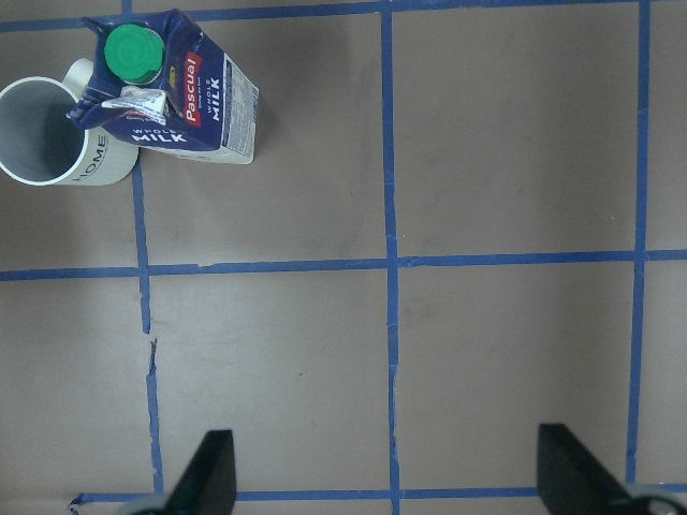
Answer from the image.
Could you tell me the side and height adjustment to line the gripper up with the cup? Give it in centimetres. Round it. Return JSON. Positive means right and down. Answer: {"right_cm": -28, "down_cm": -12}
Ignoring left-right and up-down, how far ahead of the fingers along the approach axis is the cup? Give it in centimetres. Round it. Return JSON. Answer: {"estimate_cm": 30}
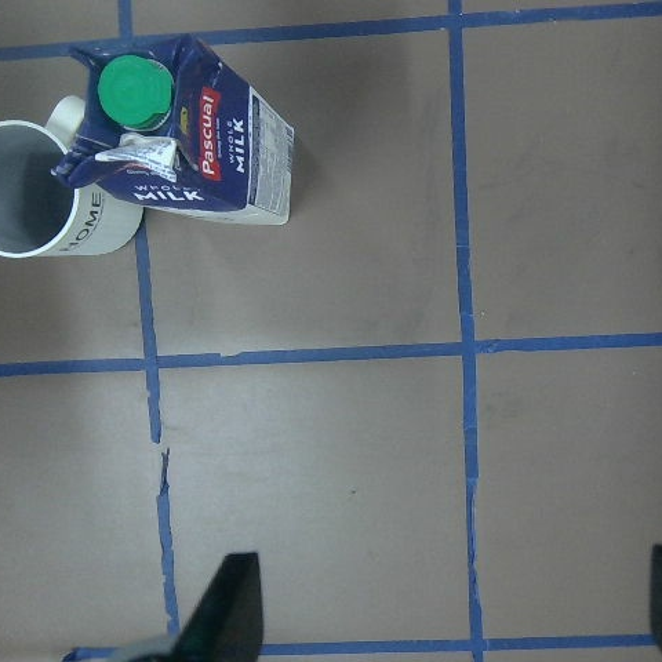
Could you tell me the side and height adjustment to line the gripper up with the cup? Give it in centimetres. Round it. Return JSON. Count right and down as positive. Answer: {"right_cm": -28, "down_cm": -11}
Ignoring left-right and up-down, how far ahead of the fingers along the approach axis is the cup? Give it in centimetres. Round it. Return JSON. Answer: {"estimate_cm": 30}
